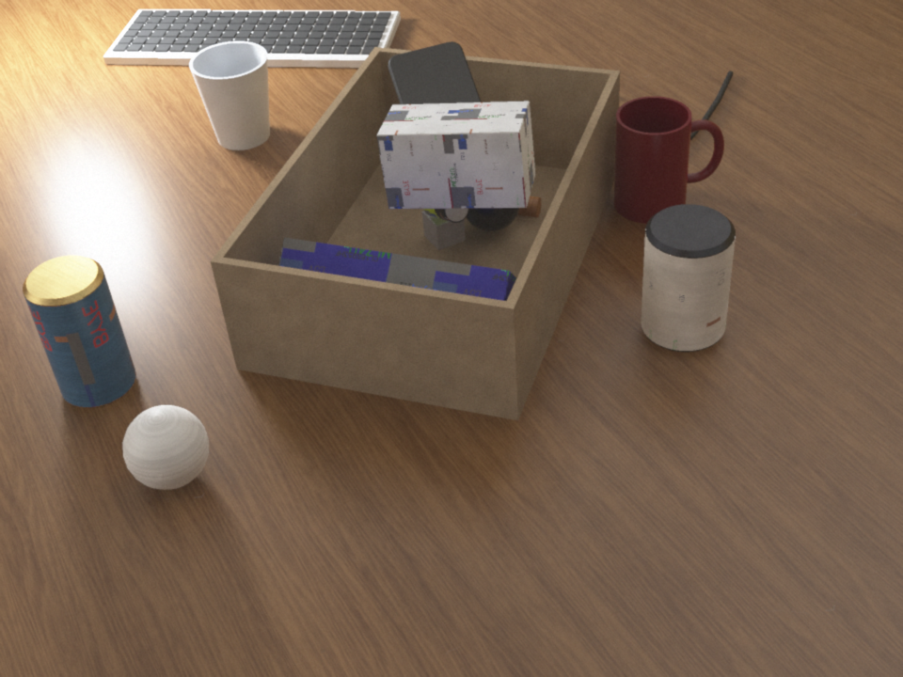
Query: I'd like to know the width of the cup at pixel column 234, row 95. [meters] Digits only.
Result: 0.072
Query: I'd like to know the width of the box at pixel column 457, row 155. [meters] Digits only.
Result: 0.093
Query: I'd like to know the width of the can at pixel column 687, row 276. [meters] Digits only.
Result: 0.071
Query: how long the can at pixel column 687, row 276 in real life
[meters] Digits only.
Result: 0.127
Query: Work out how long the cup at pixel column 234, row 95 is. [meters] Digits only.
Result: 0.118
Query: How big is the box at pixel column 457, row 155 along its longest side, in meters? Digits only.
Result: 0.136
